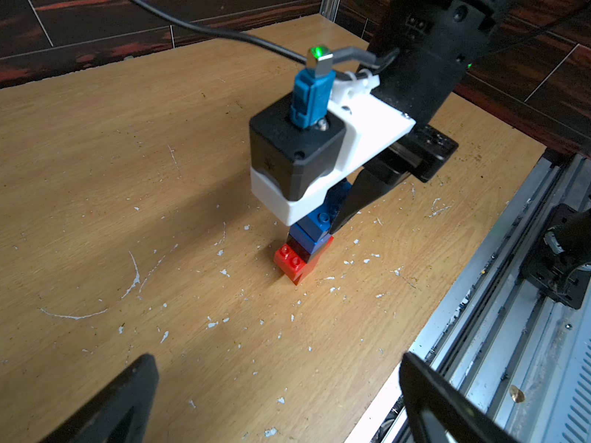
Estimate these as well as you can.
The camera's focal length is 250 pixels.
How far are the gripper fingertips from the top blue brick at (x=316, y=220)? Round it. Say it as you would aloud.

thirteen centimetres

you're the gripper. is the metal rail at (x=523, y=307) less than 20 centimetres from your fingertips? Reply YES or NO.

NO

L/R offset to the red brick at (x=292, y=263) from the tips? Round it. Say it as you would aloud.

right two centimetres

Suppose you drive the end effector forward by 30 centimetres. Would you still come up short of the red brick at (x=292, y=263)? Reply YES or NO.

NO

